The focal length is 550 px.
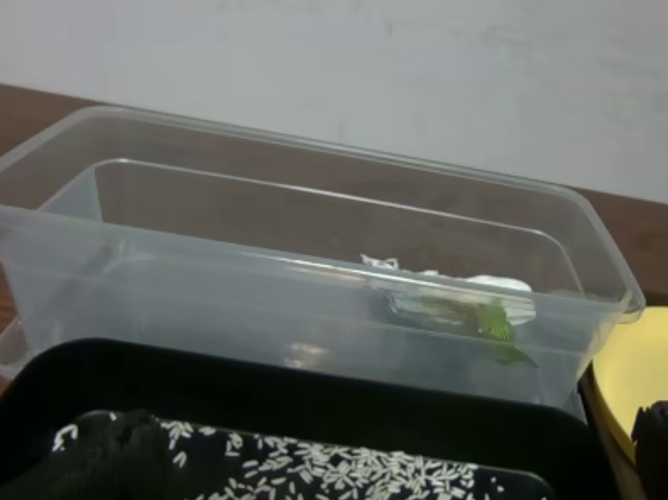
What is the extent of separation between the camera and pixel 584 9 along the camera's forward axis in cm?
49.5

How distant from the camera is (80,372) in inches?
10.62

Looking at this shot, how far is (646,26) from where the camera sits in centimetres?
49.3

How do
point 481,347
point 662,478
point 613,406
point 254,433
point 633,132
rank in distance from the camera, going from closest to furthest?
point 662,478 → point 481,347 → point 254,433 → point 613,406 → point 633,132

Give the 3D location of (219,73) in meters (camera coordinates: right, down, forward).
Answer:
(-0.117, -0.183, 0.580)

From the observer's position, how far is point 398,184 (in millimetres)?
351

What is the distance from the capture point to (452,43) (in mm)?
529

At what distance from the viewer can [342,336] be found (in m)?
0.264

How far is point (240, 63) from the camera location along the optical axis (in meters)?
0.572

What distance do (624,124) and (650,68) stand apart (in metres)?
0.060

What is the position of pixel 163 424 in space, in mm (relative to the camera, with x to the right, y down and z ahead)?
(-82, 86, 280)

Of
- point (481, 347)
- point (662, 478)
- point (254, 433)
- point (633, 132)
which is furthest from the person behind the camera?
point (633, 132)

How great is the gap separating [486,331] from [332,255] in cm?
15.2

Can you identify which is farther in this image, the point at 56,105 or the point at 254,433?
the point at 56,105

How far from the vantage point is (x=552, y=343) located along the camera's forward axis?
252 mm

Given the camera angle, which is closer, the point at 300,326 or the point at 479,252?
the point at 300,326

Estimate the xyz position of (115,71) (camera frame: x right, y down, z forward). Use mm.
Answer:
(-225, -186, 596)

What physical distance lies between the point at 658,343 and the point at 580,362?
15.2 cm

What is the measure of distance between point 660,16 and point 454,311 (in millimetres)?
433

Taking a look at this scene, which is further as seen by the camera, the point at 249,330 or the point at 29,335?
the point at 29,335

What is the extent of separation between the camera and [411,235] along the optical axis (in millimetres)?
367

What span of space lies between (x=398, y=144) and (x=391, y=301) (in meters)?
0.375

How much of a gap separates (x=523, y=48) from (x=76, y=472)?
0.546 meters
